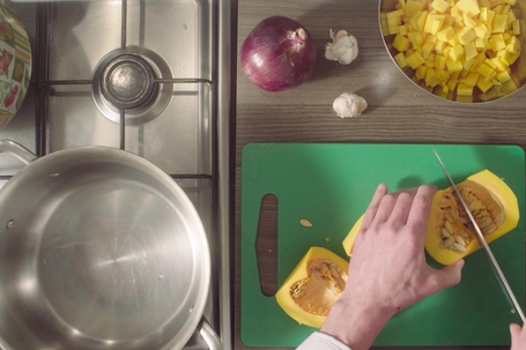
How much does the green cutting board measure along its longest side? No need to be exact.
It's about 358 millimeters long.

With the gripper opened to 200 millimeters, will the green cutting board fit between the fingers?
no

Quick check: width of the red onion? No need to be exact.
That'd be about 86 millimeters.

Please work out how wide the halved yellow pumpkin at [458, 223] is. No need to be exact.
I'd put it at 80 millimeters.

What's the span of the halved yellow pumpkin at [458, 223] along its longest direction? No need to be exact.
Roughly 214 millimeters.

